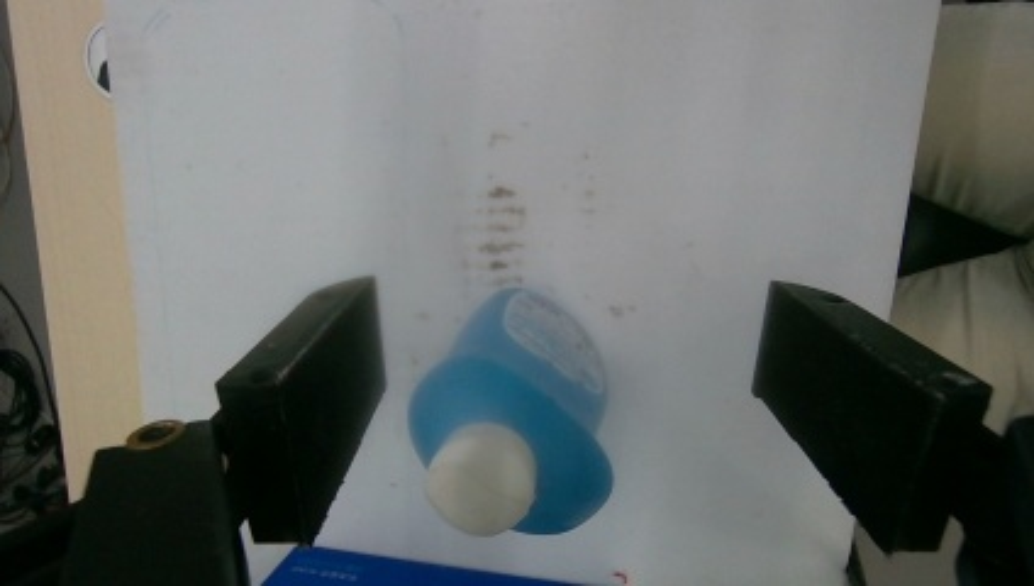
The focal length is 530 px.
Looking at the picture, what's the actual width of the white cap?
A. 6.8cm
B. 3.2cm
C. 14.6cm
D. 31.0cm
B. 3.2cm
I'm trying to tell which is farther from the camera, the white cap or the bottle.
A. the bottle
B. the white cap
A. the bottle
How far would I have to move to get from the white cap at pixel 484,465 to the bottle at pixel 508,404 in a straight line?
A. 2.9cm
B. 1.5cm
A. 2.9cm
